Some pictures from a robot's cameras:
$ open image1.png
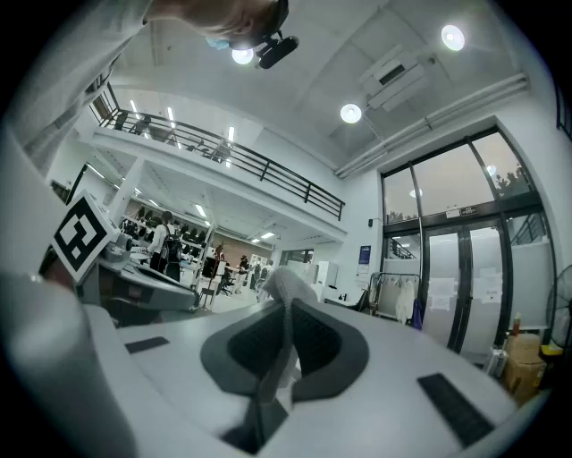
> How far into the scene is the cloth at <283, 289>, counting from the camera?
Around 10 cm
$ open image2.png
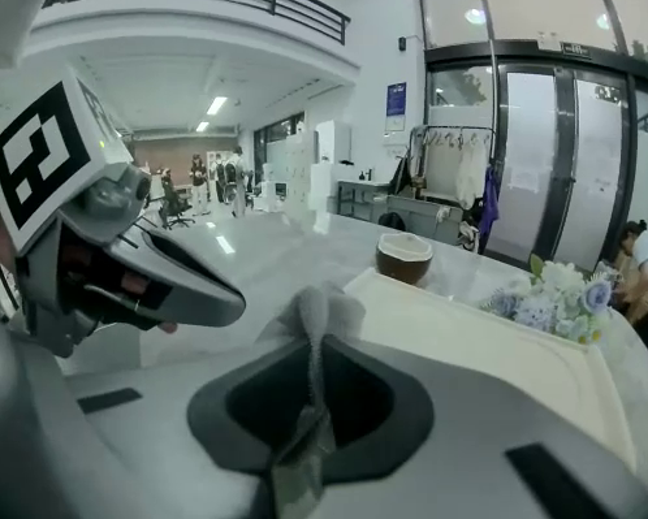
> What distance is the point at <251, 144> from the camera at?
Around 462 cm
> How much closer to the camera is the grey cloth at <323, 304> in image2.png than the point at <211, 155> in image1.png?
250 cm
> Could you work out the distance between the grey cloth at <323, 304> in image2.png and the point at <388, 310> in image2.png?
Around 8 cm
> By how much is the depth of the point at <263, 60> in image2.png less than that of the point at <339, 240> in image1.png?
198 cm
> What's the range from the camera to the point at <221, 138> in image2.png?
Around 415 cm
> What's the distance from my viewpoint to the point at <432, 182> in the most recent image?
Around 223 cm
